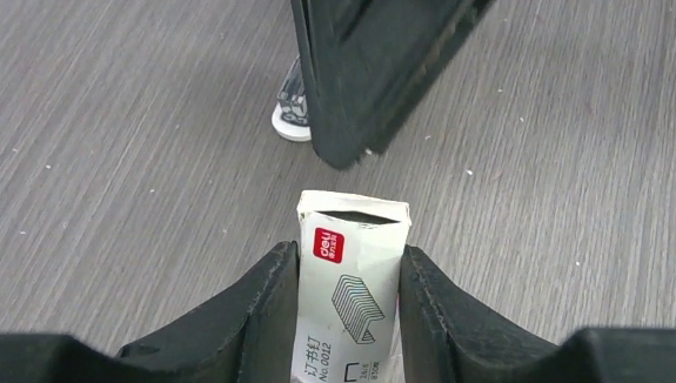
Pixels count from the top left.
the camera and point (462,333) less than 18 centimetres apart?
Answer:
yes
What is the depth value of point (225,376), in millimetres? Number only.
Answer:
67
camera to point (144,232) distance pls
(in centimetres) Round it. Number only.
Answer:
30
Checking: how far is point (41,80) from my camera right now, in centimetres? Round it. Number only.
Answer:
34
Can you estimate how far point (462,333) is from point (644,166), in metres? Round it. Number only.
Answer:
0.27
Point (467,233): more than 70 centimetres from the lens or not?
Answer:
no
